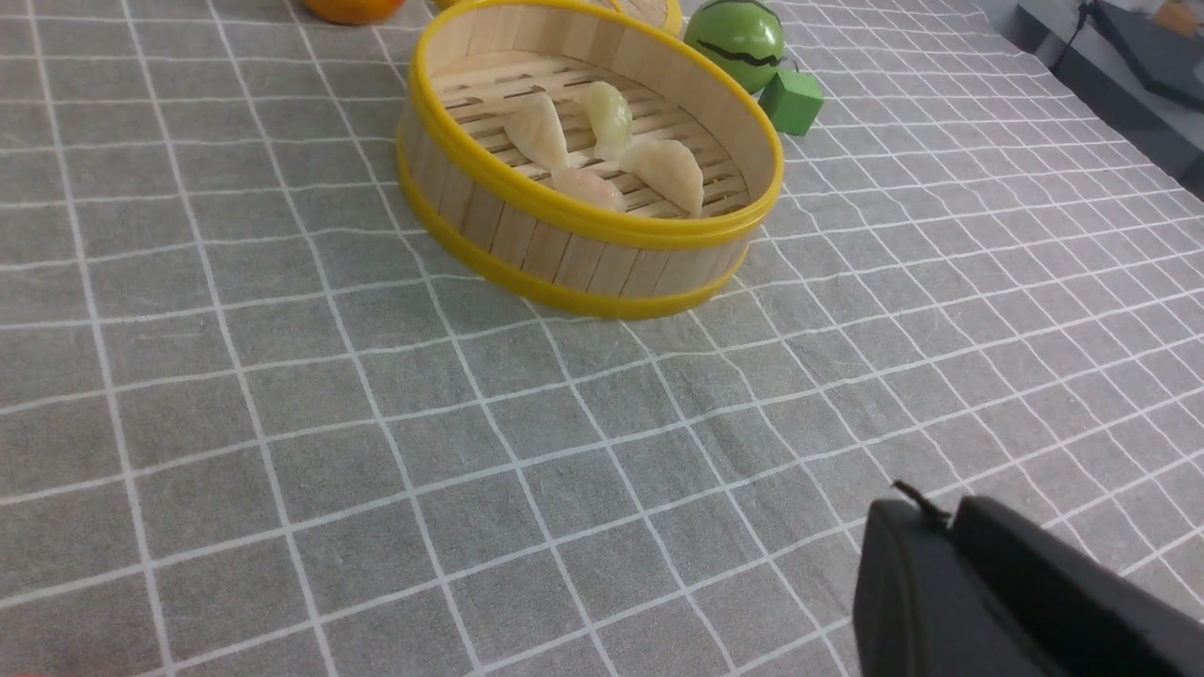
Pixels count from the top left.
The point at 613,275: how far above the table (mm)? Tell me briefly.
Relative to the table, the height of the point at 613,275 is 31 millimetres.
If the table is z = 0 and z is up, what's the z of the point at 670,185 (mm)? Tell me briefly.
Relative to the table, the height of the point at 670,185 is 37 millimetres.
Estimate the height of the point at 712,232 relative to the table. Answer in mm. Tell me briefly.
The point at 712,232 is 60 millimetres above the table.
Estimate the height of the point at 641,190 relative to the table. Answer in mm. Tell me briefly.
The point at 641,190 is 27 millimetres above the table.
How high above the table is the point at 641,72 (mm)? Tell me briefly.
The point at 641,72 is 37 millimetres above the table.
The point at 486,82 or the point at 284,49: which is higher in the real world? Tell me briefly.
The one that's higher is the point at 486,82.
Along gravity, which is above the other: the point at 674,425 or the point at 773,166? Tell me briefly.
The one that's higher is the point at 773,166.
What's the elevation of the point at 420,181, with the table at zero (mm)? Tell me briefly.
The point at 420,181 is 19 millimetres above the table.
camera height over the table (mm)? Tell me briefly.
The lens's height over the table is 313 millimetres.
